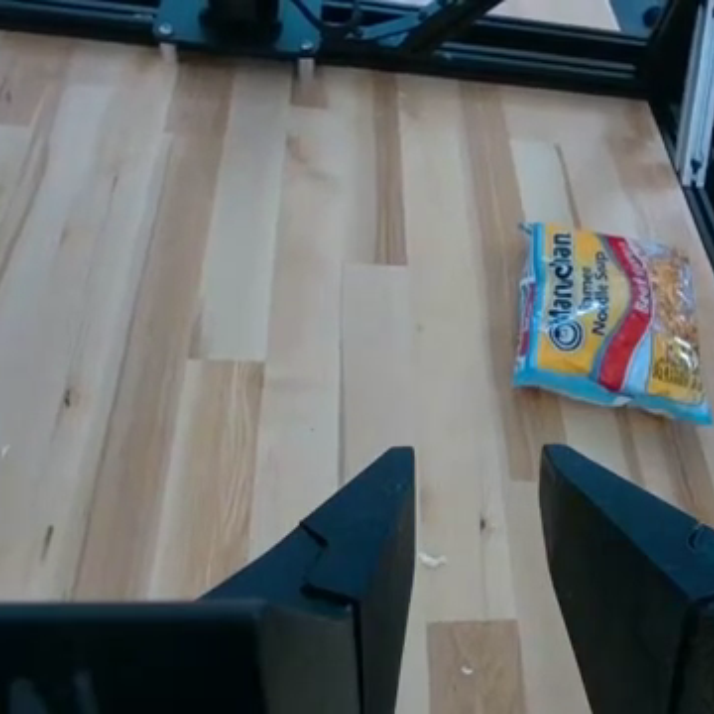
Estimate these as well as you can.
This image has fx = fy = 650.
To grasp the packet near column 609, row 324, the jaws have to slide right.
Along the gripper's pointing direction, the packet near column 609, row 324 lies ahead of the fingertips by 27.2 cm.
